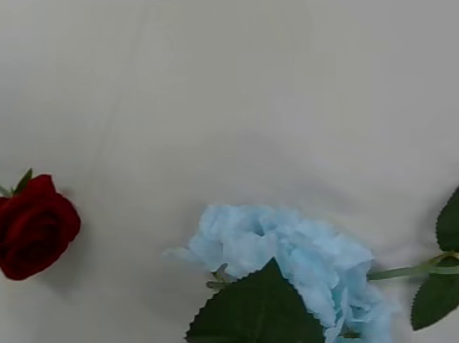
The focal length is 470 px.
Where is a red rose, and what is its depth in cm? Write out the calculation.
Pixel: (26, 232)
Opposite edges: (3, 196), (53, 261)
Size in the image = √((53 - 3)² + (261 - 196)²) = 82 px
True size ≈ 7.3 cm
Depth = focal length · true size / size in the image = 470 · 7.3 / 82 = 41.8 cm
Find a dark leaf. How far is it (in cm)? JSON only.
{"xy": [438, 297], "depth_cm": 32.0}
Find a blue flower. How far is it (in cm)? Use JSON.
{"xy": [332, 275], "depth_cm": 31.8}
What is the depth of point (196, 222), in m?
0.394
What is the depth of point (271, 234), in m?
0.332
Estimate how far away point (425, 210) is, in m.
0.330
